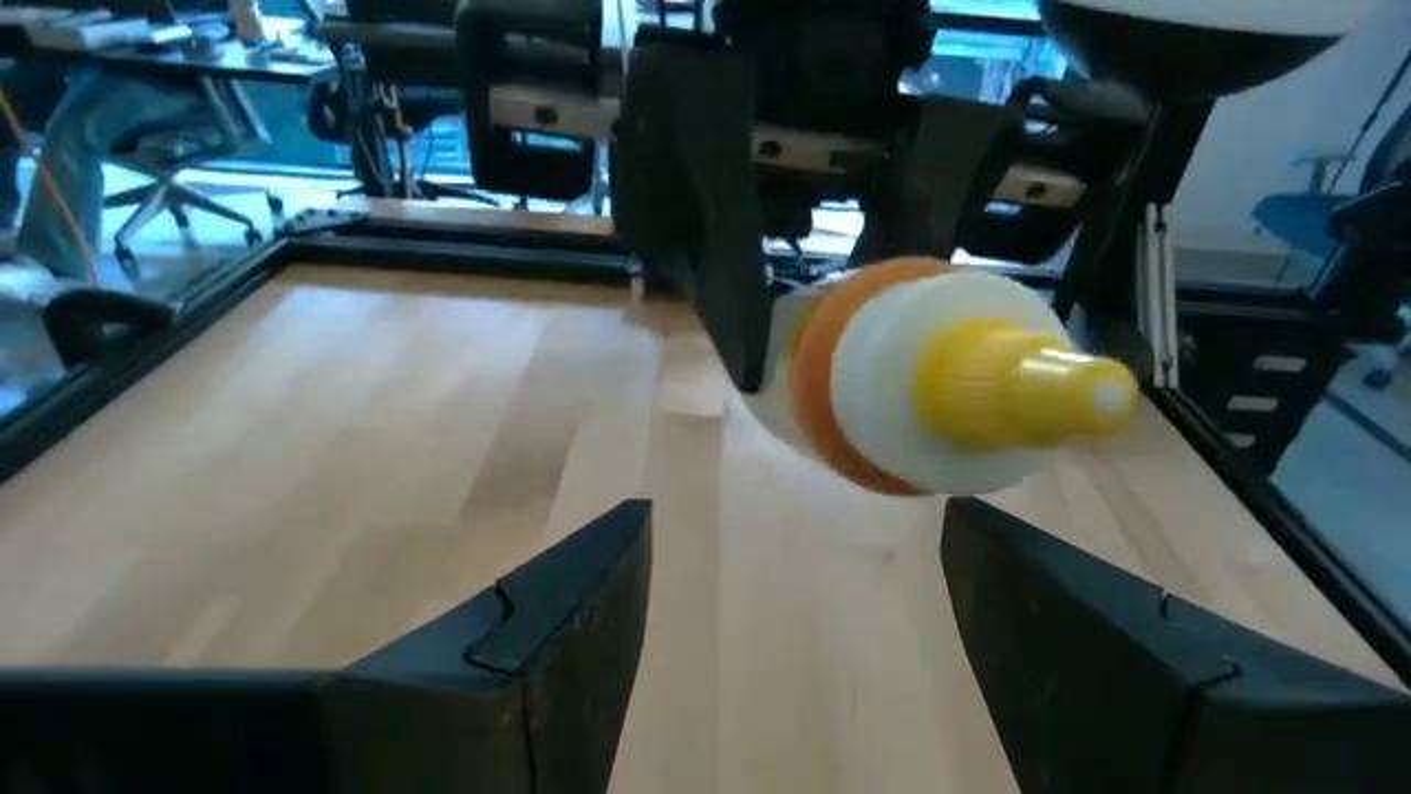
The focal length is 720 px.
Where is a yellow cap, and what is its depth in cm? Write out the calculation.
Position in the image: (1017, 389)
Edge pixels: (916, 384), (1136, 384)
Size in pixels = 1136 - 916 = 220 px
Real size ≈ 2.3 cm
Depth = focal length * real size / size in pixels = 720 * 2.3 / 220 = 7.5 cm
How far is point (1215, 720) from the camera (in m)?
0.054
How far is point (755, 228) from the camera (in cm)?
16.3
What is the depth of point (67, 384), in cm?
43.5
